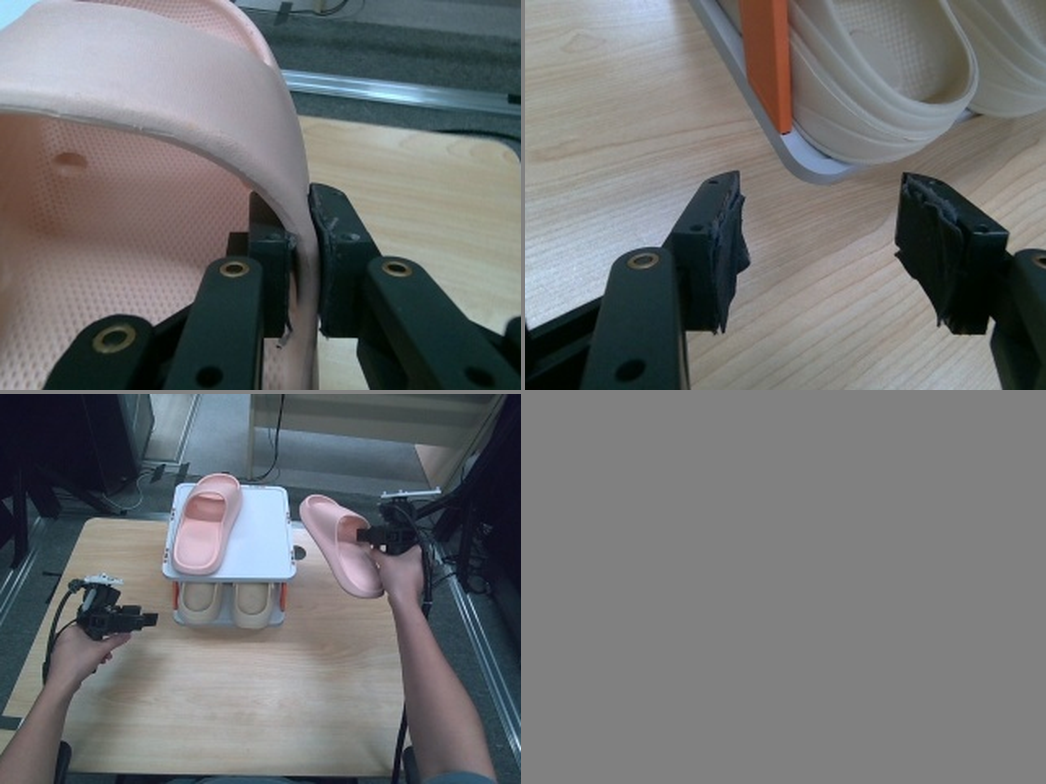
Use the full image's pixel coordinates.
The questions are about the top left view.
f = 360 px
1. Of the two, the surface at (424, 138) and the surface at (153, 169), which one is farther back?
the surface at (424, 138)
2. How far does the surface at (311, 46) sit from the surface at (440, 18)? A rough figure will do.
50 cm
3. How much distance lies between the surface at (330, 104) and the surface at (503, 286), point to point? A rough figure will do.
102 cm
4. distance from the surface at (424, 138) to the surface at (153, 169)? A rough figure will do.
27 cm
5. Could you check if the surface at (311, 46) is closer to the camera than 57 cm?
no
6. Looking at this photo, what's the depth of the surface at (341, 301)? A rough figure will do.
8 cm
